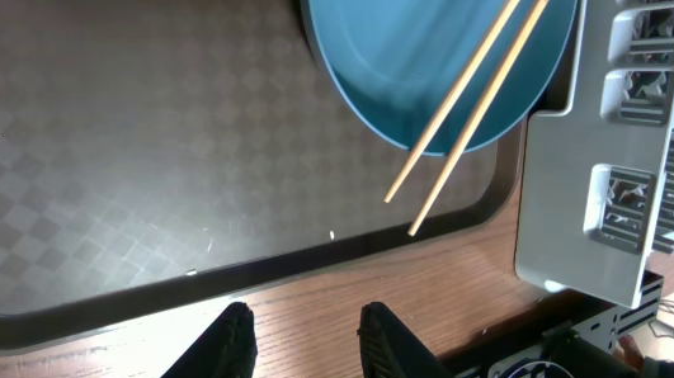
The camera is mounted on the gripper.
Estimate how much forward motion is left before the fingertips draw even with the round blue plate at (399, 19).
~22.2 cm
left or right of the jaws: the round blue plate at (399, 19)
right
